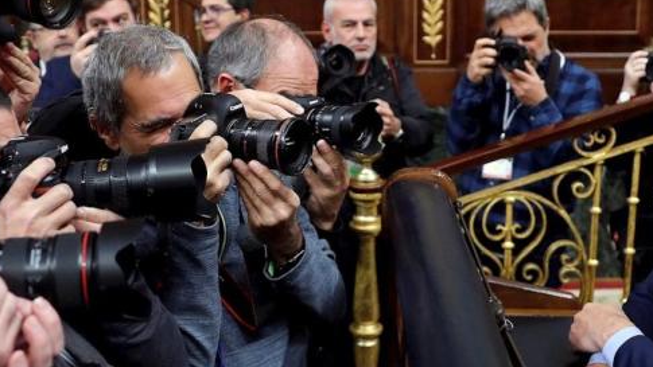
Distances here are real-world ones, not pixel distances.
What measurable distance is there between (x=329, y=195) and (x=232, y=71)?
0.35m

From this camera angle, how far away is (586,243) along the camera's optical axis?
3838 millimetres

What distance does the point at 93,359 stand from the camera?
1.19m

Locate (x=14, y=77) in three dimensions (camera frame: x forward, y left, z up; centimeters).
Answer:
(171, 60, 20)

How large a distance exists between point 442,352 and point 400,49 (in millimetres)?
4102

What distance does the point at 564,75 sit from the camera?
290 cm

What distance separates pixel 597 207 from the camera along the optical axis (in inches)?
102

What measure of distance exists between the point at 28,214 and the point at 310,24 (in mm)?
3870

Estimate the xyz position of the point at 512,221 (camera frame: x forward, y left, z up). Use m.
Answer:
(2.67, -0.57, -0.12)

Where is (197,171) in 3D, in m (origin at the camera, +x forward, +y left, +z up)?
(1.20, 0.17, 0.02)

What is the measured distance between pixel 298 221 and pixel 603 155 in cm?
132

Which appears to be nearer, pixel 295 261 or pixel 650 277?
pixel 295 261

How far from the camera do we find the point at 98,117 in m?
1.60

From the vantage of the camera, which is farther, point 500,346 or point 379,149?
point 379,149

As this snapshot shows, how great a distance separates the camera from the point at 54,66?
124 inches

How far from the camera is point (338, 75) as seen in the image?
8.12 feet

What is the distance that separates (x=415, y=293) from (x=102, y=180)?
474 mm

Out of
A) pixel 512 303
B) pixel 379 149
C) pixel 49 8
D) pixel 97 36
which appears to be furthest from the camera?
pixel 97 36

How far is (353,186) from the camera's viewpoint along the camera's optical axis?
6.59ft

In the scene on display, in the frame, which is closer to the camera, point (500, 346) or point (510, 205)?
point (500, 346)

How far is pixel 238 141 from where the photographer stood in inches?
55.2

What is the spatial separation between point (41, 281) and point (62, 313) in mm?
295

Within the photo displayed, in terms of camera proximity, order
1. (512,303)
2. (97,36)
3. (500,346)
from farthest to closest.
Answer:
(97,36) → (512,303) → (500,346)
